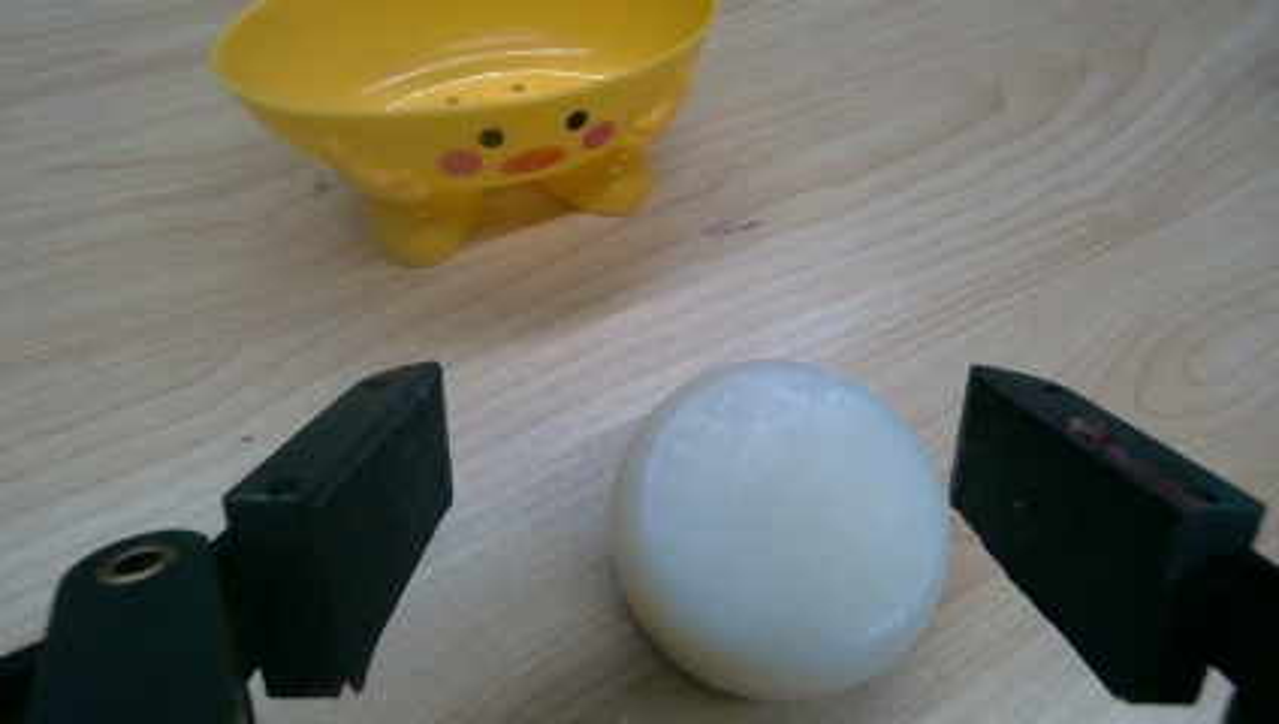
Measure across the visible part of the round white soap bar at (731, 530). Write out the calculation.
Actual span ≈ 6.4 cm
Edge pixels: (610, 530), (948, 530)
Span in the image = 948 − 610 = 338 px
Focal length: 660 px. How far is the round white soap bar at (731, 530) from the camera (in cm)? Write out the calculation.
Distance = focal length × actual span / span in the image = 660 × 6.4 / 338 = 12.5 cm
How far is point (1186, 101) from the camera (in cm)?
26.6
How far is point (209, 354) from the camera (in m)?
0.170
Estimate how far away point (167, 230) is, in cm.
19.1
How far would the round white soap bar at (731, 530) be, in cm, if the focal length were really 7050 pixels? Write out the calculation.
Distance = focal length × actual span / span in the image = 7050 × 6.4 / 338 = 133.5 cm
